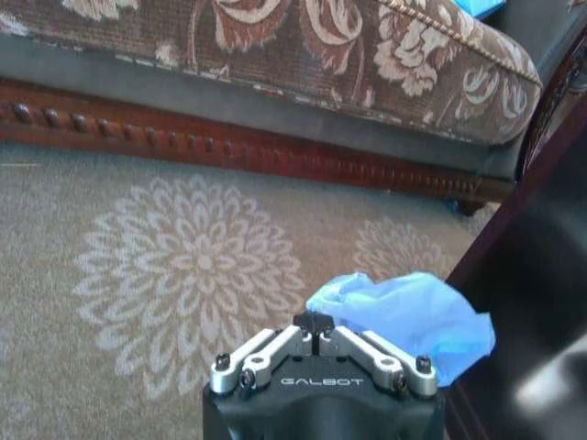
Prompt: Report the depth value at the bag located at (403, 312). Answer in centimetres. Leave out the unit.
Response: 22

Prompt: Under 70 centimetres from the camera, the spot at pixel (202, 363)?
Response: Yes.

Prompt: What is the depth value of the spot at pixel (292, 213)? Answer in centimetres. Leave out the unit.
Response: 83

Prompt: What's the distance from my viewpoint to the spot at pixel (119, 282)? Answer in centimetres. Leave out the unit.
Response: 54

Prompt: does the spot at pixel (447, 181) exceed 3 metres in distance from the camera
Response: No.

